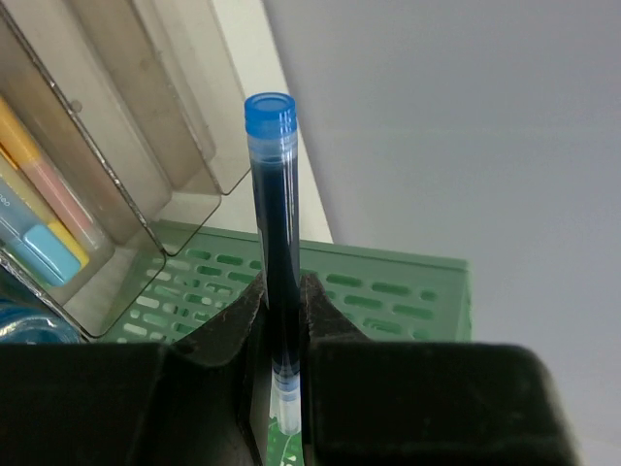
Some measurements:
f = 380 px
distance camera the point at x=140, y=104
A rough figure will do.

304 mm

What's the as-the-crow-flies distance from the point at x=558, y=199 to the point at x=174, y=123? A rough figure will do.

481 mm

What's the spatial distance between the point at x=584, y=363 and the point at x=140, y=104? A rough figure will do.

845 mm

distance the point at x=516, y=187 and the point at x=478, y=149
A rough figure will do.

78 mm

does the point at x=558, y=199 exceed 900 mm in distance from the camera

no

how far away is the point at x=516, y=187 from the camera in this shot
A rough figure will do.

509 mm

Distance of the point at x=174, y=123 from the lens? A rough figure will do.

306 mm

